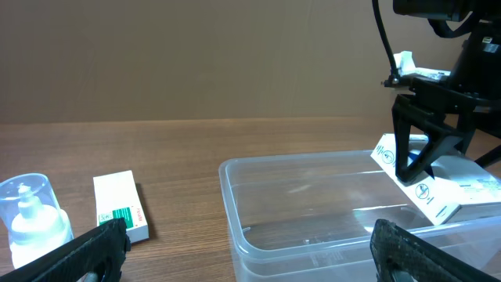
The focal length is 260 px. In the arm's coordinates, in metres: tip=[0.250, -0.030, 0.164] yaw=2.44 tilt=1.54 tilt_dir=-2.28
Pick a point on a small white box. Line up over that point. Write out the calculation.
Small white box: at (117, 198)
Spot straight below the gripper: below the picture
Error right in the picture ≈ -0.157 m
Error up in the picture ≈ 0.180 m
Picture right, in the arm's axes = (cos(yaw), sin(yaw)) = (cos(2.44), sin(2.44)) = (-0.764, 0.645)
Picture up, in the arm's axes = (-sin(yaw), cos(yaw)) = (-0.645, -0.764)
Move = error right · picture right + error up · picture up = -0.157 · (-0.764, 0.645) + 0.180 · (-0.645, -0.764) = (0.004, -0.239) m
New position = tip + move = (0.250, -0.030) + (0.004, -0.239) = (0.254, -0.269) m
Distance to move = √(0.004² + (-0.239)²) = 0.239 m
Lined up already (within 0.02 m)? 0.239 ≥ 0.02, so no
